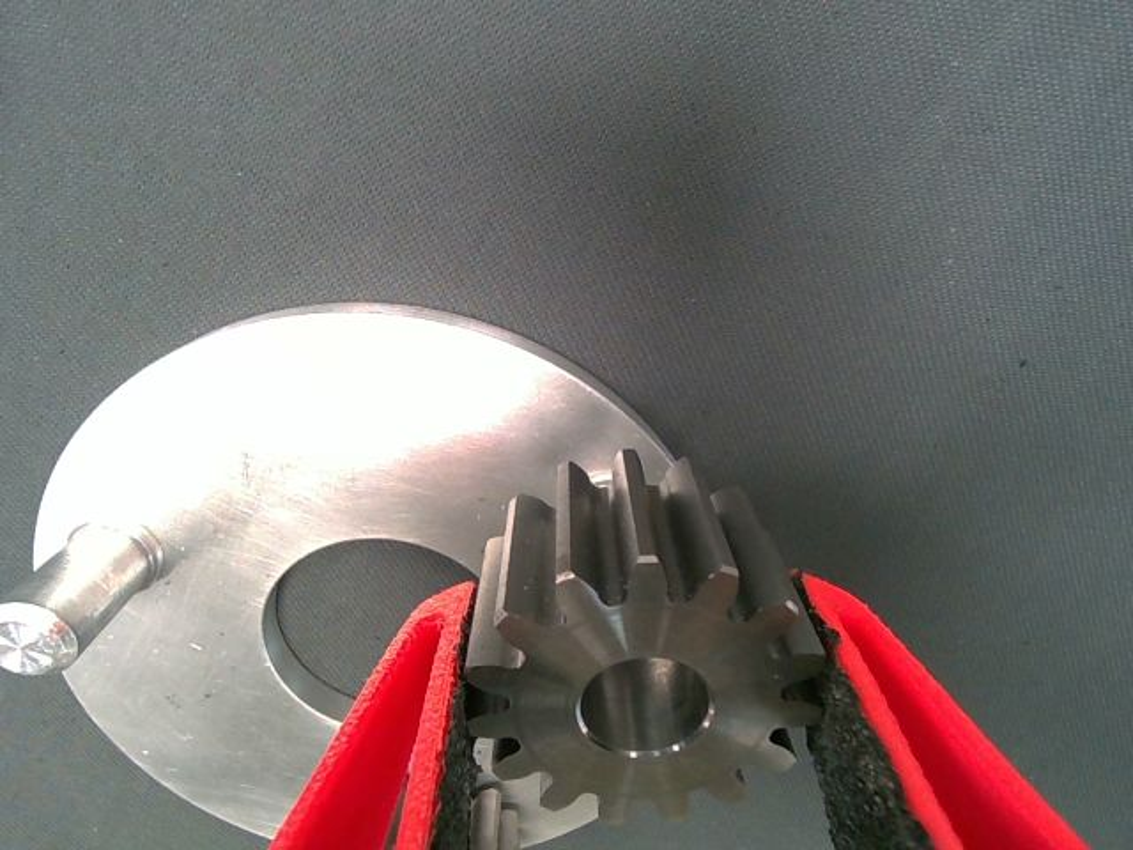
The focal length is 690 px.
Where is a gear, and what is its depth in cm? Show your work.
Position in the image: (643, 641)
Opposite edges: (476, 610), (816, 672)
Apparent size = sqrt((816 - 476)^2 + (672 - 610)^2) = 346 px
True size ≈ 4.0 cm
Depth = focal length * true size / apparent size = 690 * 4.0 / 346 = 8.0 cm
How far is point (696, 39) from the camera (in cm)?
10.1
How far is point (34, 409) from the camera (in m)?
0.123
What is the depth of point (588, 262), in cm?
11.4
